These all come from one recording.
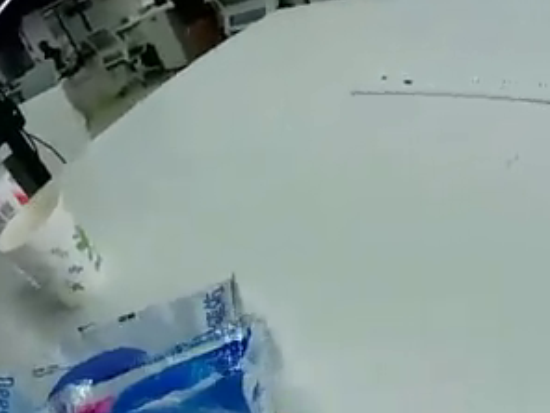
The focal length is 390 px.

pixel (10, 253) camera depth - 236 millimeters
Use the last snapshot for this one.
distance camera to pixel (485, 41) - 456 millimeters
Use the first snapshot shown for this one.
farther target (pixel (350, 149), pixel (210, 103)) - pixel (210, 103)
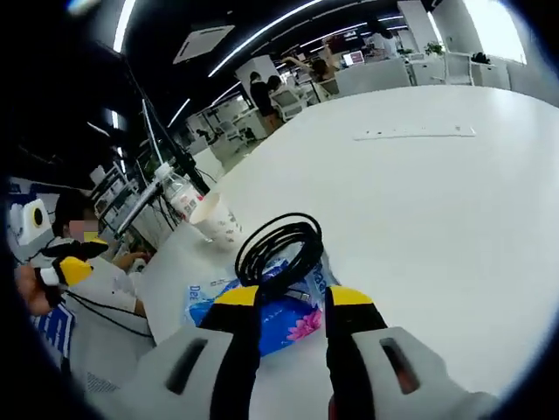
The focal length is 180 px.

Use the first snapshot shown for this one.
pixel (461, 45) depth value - 459 millimeters
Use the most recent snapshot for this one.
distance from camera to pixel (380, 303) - 132 millimeters
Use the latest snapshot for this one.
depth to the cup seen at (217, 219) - 251 millimeters
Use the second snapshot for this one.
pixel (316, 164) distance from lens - 382 millimeters
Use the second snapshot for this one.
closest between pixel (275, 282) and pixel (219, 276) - pixel (275, 282)
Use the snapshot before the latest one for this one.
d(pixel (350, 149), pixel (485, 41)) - 320 millimeters
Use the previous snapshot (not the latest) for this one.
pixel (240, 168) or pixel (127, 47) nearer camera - pixel (240, 168)
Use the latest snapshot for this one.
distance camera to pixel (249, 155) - 687 millimeters
